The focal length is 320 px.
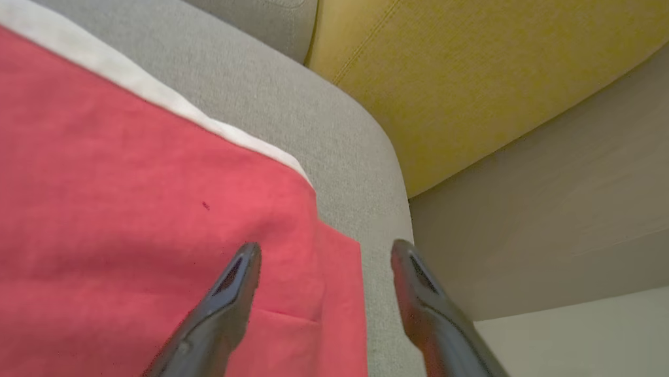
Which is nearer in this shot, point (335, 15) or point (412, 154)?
point (335, 15)

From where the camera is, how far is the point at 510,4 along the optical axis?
32.8cm

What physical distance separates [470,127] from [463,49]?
0.123m

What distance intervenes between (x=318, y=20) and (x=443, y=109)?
0.697ft

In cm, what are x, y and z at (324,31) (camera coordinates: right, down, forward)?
(-1.5, -20.6, 45.0)

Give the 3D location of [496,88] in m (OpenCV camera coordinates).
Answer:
(0.193, -0.119, 0.405)

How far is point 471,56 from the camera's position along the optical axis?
14.64 inches

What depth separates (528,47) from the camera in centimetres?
36.3

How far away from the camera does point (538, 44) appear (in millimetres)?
359

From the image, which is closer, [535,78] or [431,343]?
[431,343]

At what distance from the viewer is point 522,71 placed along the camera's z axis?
38.7 centimetres

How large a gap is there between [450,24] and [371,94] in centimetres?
11.1

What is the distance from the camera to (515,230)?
0.459 meters

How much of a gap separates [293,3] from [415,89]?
7.84 inches

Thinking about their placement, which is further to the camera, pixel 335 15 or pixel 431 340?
pixel 335 15

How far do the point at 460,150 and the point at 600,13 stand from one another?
21.3 cm

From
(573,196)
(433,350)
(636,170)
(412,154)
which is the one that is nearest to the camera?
(433,350)

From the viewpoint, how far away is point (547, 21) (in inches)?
13.40

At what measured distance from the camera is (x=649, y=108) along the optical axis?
0.370m

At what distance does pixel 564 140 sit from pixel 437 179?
179mm

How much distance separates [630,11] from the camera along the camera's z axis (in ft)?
1.080

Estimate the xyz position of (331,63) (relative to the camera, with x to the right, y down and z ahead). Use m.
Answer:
(-0.004, -0.158, 0.430)

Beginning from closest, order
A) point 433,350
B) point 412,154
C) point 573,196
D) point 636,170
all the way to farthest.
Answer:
point 433,350
point 636,170
point 573,196
point 412,154
